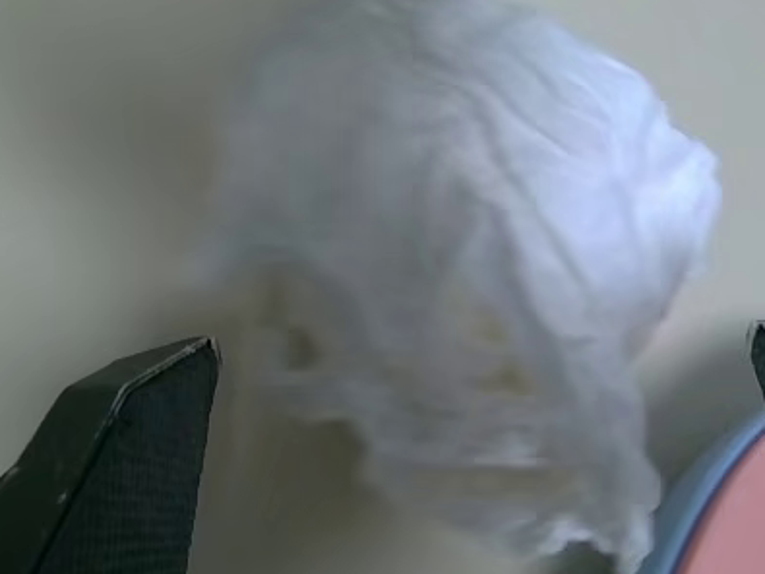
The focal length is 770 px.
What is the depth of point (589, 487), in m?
0.093
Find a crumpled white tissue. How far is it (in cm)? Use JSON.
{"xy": [463, 324], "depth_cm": 8.6}
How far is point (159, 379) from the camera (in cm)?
8.0
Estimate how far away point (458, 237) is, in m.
0.084
